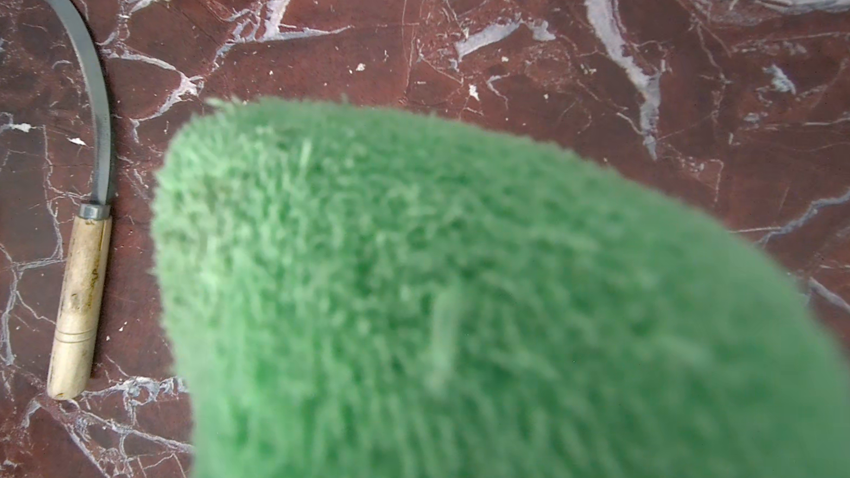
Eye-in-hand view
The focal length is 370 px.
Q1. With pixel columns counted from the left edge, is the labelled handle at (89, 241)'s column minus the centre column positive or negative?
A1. negative

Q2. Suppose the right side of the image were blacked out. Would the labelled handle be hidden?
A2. no

